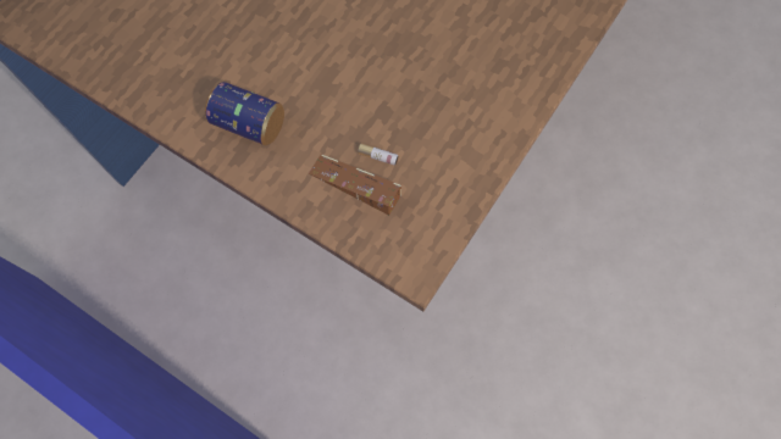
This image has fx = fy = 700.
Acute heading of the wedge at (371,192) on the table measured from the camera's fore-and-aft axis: 57 deg
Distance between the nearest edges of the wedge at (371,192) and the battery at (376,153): 28 millimeters
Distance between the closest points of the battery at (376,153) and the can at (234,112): 137 millimeters
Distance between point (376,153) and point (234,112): 236 millimeters
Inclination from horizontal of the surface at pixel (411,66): 0 deg
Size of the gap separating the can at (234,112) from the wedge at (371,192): 79 millimeters
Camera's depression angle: 69 deg
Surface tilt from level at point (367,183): 15 deg
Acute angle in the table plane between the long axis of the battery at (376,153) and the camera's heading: 66 deg
